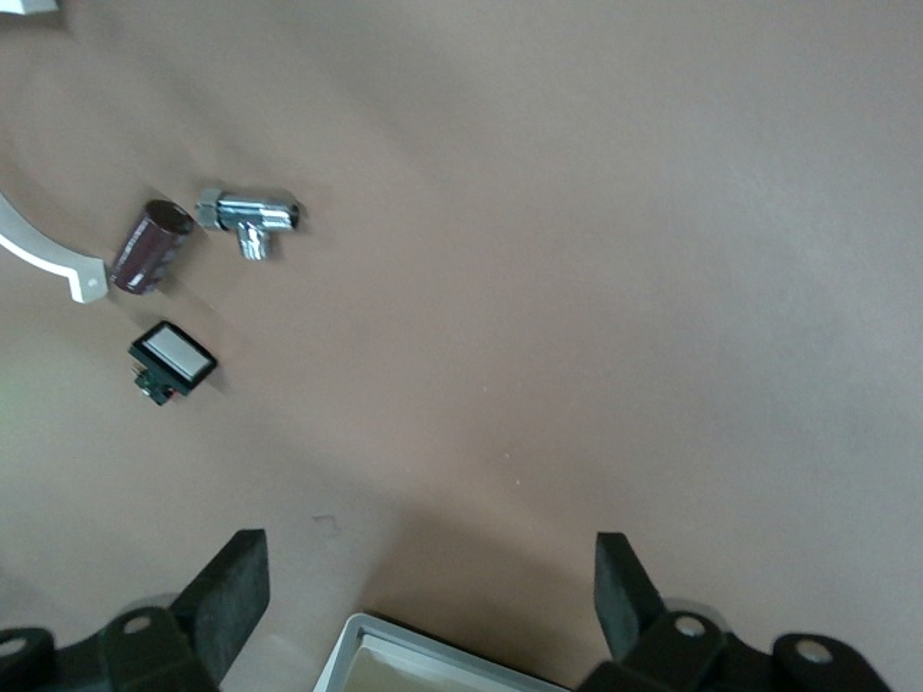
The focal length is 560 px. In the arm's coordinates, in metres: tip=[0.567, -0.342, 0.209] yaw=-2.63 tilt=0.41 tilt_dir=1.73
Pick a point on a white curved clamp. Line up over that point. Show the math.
White curved clamp: at (84, 273)
Going straight down, the gripper lands at: (498, 296)
Gap right in the image ≈ -0.280 m
Gap up in the image ≈ 0.015 m
Image right, in the arm's axes = (cos(yaw), sin(yaw)) = (cos(-2.63), sin(-2.63)) = (-0.872, -0.490)
Image up, in the arm's axes = (-sin(yaw), cos(yaw)) = (0.490, -0.872)
Move = gap right × image right + gap up × image up = -0.280 × (-0.872, -0.490) + 0.015 × (0.490, -0.872) = (0.252, 0.124) m
New position = tip + move = (0.567, -0.342) + (0.252, 0.124) = (0.819, -0.218) m
Length of the move = √(0.252² + 0.124²) = 0.281 m
Lined up before the move (within 0.02 m)? 0.281 ≥ 0.02, so no
